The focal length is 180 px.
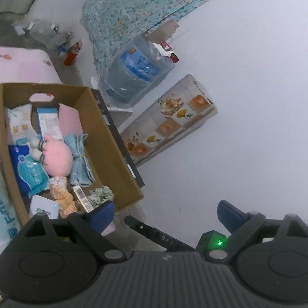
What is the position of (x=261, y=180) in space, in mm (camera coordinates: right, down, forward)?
(526, 127, 745)

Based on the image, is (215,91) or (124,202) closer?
(124,202)

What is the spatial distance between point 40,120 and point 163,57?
2.002 feet

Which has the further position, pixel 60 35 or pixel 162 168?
pixel 60 35

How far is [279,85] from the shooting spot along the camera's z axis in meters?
0.64

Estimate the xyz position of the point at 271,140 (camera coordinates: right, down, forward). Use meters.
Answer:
(0.553, -0.071, 0.701)

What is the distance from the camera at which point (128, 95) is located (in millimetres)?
924

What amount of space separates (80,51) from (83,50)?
0.150ft

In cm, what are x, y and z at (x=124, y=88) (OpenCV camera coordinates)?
(-15.8, -34.1, 88.2)

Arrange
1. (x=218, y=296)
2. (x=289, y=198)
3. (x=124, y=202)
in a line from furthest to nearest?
1. (x=289, y=198)
2. (x=124, y=202)
3. (x=218, y=296)

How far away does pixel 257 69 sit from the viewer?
0.69 meters

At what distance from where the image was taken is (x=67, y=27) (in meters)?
1.45

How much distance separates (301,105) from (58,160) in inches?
37.99

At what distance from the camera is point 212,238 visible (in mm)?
286

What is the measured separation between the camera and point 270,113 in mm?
688

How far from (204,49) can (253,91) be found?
0.36 m

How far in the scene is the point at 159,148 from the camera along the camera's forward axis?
0.93 metres

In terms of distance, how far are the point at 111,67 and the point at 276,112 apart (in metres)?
0.86

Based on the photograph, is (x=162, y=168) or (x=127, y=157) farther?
(x=162, y=168)

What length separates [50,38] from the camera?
1.24 metres

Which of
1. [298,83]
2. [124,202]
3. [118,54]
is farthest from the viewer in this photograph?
[118,54]

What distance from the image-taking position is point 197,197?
942 millimetres

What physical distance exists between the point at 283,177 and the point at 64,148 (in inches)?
35.29
